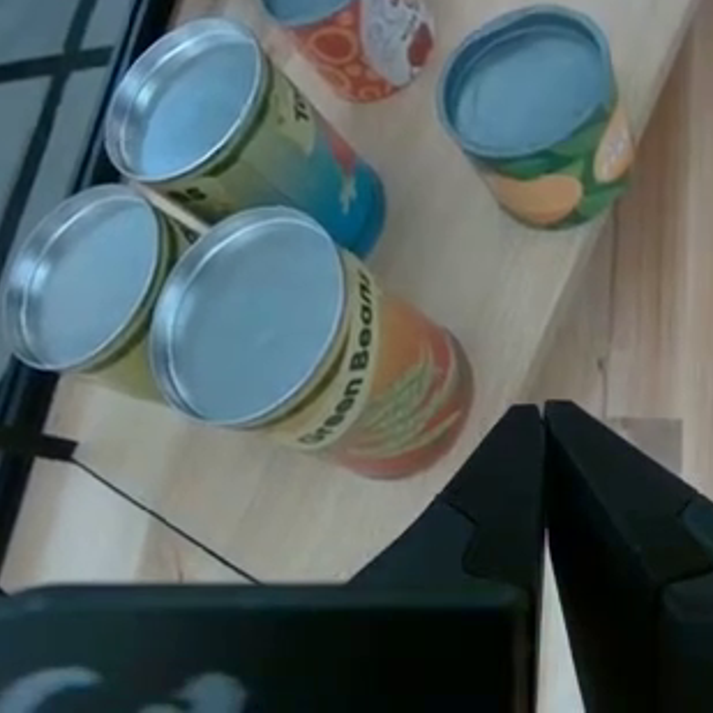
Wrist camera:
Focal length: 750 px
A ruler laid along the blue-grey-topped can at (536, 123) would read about 0.081 m.
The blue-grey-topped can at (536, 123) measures 0.057 m across.
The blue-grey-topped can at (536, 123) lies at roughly 0.259 m from the camera.
